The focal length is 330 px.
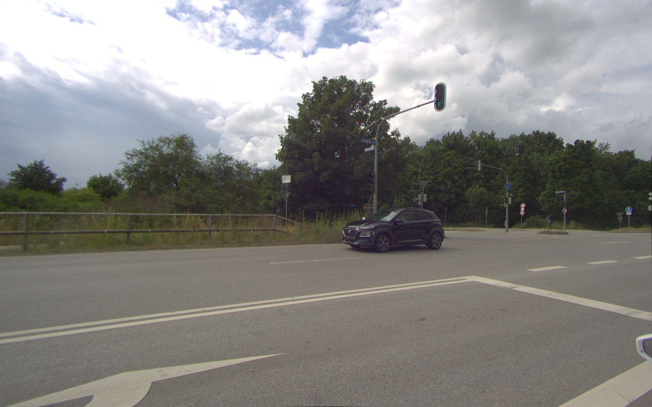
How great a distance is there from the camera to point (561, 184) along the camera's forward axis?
42.6m

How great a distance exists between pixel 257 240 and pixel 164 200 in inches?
318

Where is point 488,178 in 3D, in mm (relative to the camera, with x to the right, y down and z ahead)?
(25102, -4096, 52348)

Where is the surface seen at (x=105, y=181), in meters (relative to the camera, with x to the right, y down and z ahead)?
(-34.10, -3.64, 51.23)

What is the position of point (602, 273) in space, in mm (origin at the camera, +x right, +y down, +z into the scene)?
(6424, 1526, 7833)

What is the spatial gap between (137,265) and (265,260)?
297 centimetres

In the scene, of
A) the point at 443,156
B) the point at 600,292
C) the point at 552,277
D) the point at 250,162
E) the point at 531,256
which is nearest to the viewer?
the point at 600,292

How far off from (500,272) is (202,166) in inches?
761

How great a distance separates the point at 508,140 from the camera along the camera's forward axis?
59.3 m

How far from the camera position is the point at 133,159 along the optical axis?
22.6 meters

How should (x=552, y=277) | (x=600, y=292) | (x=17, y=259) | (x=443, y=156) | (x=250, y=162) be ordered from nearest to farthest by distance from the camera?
1. (x=600, y=292)
2. (x=552, y=277)
3. (x=17, y=259)
4. (x=250, y=162)
5. (x=443, y=156)

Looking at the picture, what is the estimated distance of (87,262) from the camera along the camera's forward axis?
7.91m

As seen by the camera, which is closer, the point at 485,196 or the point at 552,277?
the point at 552,277

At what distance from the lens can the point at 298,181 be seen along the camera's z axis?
65.9 ft

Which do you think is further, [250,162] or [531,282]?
[250,162]

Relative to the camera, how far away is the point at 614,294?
5.97m

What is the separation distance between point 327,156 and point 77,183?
4020cm

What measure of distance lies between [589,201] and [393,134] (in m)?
34.6

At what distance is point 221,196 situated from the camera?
21062mm

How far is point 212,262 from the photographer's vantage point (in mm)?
8428

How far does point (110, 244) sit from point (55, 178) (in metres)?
52.9

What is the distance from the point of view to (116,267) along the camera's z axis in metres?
7.44
